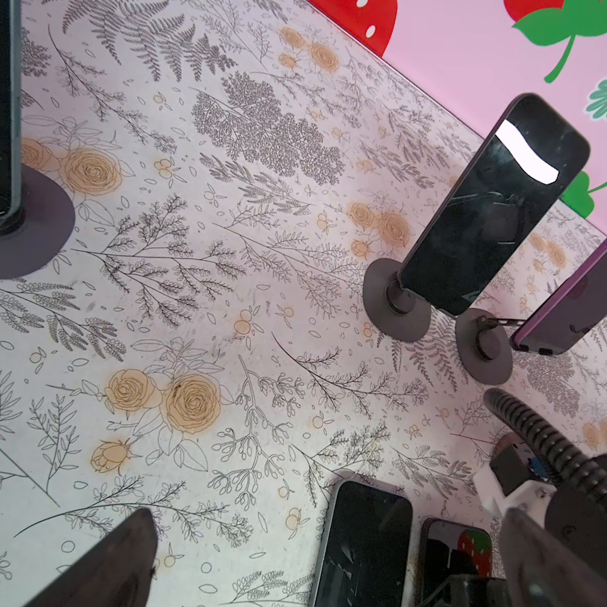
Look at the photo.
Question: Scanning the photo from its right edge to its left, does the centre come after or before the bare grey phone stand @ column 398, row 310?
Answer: After

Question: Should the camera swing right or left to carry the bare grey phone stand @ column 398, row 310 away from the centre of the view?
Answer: Left

